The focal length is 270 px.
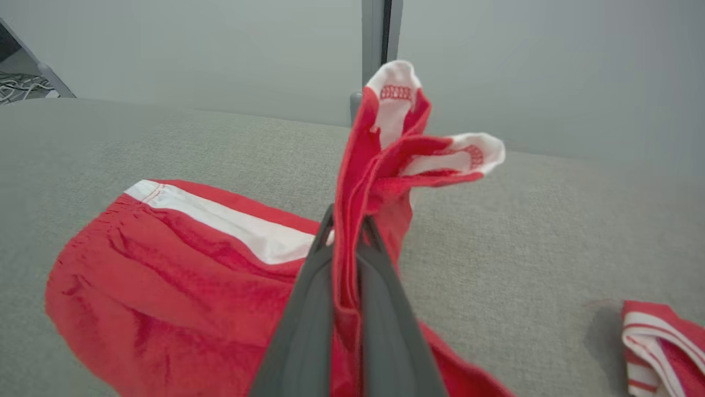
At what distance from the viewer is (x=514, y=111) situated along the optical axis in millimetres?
498

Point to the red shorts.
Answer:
(165, 264)

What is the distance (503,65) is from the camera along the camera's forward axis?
44.2 cm

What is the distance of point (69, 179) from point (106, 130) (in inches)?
3.51

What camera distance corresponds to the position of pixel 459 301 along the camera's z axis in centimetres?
18.4

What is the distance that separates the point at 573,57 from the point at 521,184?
1.011 ft

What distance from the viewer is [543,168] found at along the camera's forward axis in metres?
0.27

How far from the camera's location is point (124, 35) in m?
0.58

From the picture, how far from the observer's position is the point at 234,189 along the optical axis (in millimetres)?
250

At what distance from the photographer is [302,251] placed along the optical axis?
7.63 inches

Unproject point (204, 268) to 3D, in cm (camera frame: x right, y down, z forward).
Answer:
(-9.9, 5.0, 17.9)

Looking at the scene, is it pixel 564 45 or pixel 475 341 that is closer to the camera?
pixel 475 341

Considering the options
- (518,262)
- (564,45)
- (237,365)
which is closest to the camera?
(237,365)

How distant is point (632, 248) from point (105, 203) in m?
0.46

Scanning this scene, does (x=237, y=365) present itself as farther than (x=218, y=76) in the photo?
No

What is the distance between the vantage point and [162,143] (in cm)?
30.4

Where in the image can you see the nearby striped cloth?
(655, 342)

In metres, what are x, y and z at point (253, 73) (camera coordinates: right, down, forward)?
(-0.211, -0.262, 0.578)

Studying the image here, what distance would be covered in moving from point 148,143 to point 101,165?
0.169 ft
